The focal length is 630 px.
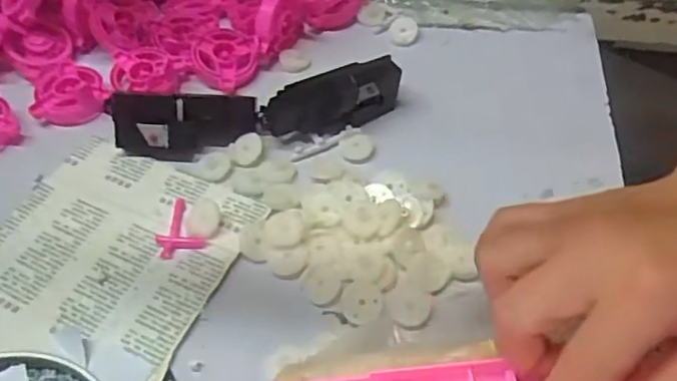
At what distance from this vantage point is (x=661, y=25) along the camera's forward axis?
20.78 inches

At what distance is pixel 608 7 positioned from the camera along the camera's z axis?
0.521 metres

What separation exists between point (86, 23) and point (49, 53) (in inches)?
1.40

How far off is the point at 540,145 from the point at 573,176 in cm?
3.2

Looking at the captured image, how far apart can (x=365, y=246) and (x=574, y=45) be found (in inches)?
10.24

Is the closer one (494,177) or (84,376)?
(84,376)

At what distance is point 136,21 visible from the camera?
1.588 feet

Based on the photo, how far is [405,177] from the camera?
0.401 m

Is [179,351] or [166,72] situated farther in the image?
[166,72]

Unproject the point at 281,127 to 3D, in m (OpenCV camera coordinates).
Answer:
(-0.037, -0.041, 0.414)

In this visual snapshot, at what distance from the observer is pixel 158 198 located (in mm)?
398

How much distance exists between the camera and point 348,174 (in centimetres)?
40.3

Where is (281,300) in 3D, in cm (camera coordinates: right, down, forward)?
(-3.2, 6.2, 35.4)

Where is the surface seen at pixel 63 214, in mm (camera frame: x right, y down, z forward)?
(-172, 15, 393)

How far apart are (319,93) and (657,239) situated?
239 mm

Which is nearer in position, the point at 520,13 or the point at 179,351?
the point at 179,351

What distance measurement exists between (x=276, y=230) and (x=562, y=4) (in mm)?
320

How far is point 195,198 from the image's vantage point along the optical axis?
0.398 metres

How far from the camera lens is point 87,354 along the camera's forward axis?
0.333 m

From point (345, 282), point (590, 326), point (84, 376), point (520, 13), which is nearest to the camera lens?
point (590, 326)

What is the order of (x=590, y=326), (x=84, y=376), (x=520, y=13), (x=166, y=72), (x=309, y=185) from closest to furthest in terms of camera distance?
(x=590, y=326)
(x=84, y=376)
(x=309, y=185)
(x=166, y=72)
(x=520, y=13)

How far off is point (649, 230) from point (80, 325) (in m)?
0.287

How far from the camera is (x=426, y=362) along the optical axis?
28.6 cm
